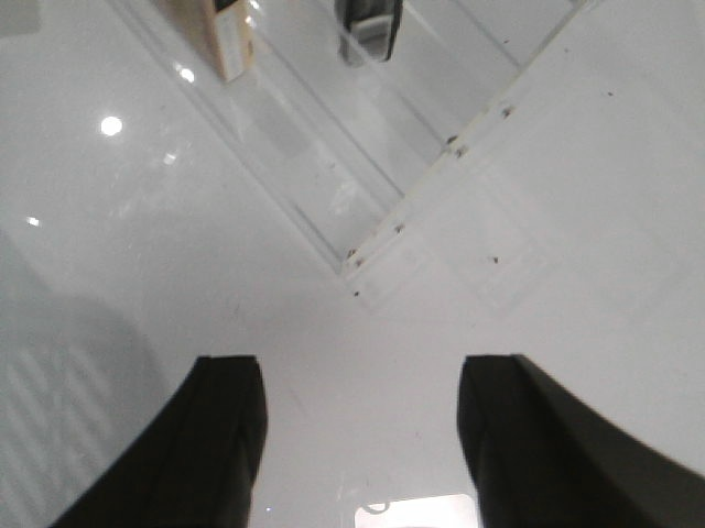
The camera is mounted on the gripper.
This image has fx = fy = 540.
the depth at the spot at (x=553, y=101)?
14.5in.

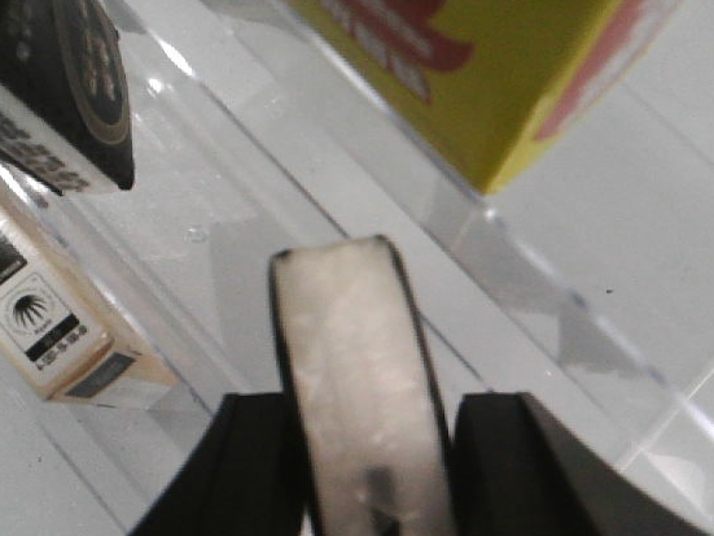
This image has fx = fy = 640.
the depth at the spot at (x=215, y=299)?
10.2in.

